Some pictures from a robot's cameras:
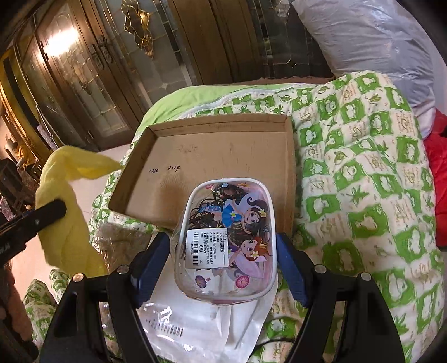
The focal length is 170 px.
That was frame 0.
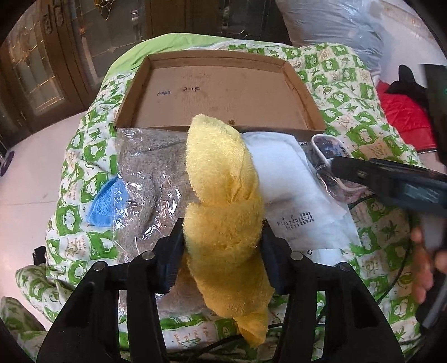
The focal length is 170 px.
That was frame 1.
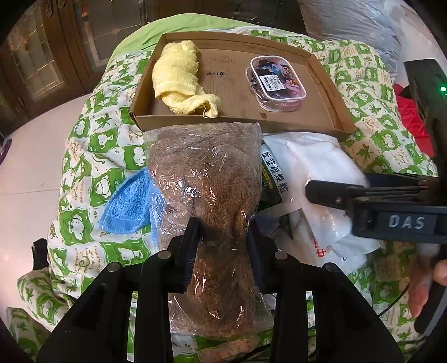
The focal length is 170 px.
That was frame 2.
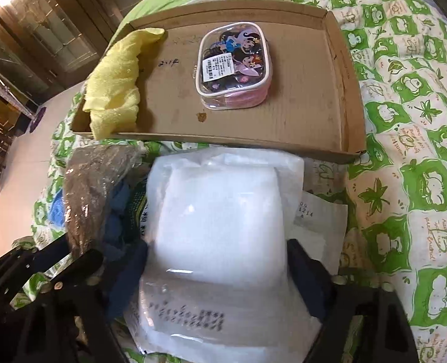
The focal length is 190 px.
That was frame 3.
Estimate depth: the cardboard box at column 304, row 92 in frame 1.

Seen from the camera, the cardboard box at column 304, row 92 in frame 1 lies at a depth of 25.3 cm.

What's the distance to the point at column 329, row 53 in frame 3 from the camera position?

The distance from the camera to the point at column 329, row 53 in frame 3 is 16.4 cm.

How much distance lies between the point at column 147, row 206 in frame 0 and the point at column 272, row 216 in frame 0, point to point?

The actual distance between the point at column 147, row 206 in frame 0 and the point at column 272, row 216 in frame 0 is close to 23.4 cm.

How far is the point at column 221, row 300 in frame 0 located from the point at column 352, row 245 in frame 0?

Straight-line distance, the point at column 221, row 300 in frame 0 to the point at column 352, row 245 in frame 0: 12.2 cm.

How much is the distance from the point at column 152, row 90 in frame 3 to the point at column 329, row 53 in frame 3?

Straight-line distance, the point at column 152, row 90 in frame 3 to the point at column 329, row 53 in frame 3: 21.5 cm.

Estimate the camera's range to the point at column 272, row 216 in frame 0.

The range from the camera to the point at column 272, row 216 in frame 0 is 11.8 cm.

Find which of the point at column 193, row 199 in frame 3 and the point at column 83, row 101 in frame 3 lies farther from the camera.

Between the point at column 193, row 199 in frame 3 and the point at column 83, row 101 in frame 3, the greater distance from the camera belongs to the point at column 83, row 101 in frame 3.

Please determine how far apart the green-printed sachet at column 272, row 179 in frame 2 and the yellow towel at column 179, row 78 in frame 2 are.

The yellow towel at column 179, row 78 in frame 2 lies at a distance from the green-printed sachet at column 272, row 179 in frame 2 of about 14.2 cm.

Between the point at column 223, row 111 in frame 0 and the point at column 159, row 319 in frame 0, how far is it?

distance from the point at column 159, row 319 in frame 0 to the point at column 223, row 111 in frame 0 is roughly 38.8 cm

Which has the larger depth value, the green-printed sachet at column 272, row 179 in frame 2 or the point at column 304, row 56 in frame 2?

Of the pair the green-printed sachet at column 272, row 179 in frame 2 and the point at column 304, row 56 in frame 2, the one farther out is the point at column 304, row 56 in frame 2.

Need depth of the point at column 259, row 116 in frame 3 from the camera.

Along the camera's viewing axis, the point at column 259, row 116 in frame 3 is 16.5 cm out.

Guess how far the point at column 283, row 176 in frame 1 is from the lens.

From the lens, the point at column 283, row 176 in frame 1 is about 15.7 cm away.

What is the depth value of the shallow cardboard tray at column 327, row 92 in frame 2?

By my estimate, the shallow cardboard tray at column 327, row 92 in frame 2 is 23.4 cm from the camera.

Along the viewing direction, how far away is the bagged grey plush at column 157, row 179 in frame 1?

The z-distance from the camera to the bagged grey plush at column 157, row 179 in frame 1 is 13.0 cm.

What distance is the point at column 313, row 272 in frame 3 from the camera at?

From where the picture was taken, the point at column 313, row 272 in frame 3 is about 7.2 cm away.

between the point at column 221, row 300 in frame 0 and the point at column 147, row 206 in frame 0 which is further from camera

Of the point at column 221, row 300 in frame 0 and the point at column 147, row 206 in frame 0, the one with the larger depth is the point at column 147, row 206 in frame 0.

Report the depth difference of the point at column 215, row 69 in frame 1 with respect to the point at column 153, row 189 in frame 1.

From the camera, the point at column 215, row 69 in frame 1 is more distant than the point at column 153, row 189 in frame 1 by 16.5 cm.

